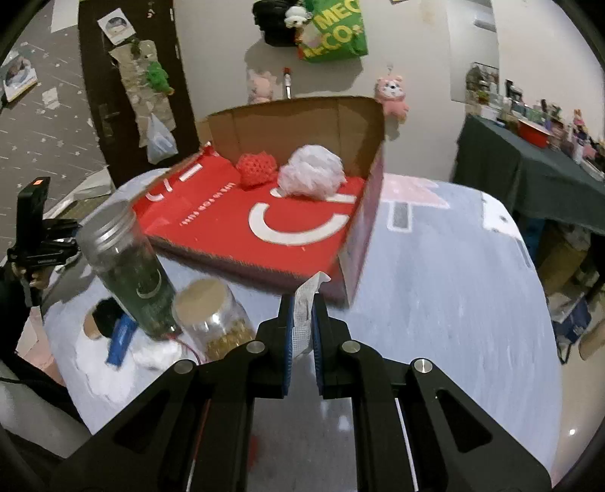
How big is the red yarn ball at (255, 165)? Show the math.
True size ≈ 5.6 cm
Edge pixels: (253, 153), (260, 186)
Apparent size = √((260 − 253)² + (186 − 153)²) = 34 px
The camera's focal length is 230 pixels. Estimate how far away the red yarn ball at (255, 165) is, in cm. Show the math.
Distance = focal length × true size ÷ apparent size = 230 × 5.6 ÷ 34 = 37.9 cm
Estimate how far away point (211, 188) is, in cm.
42.2
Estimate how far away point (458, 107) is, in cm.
86.7
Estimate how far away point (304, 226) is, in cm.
29.0
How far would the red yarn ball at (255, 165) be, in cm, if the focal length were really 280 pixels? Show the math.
Distance = focal length × true size ÷ apparent size = 280 × 5.6 ÷ 34 = 46.1 cm
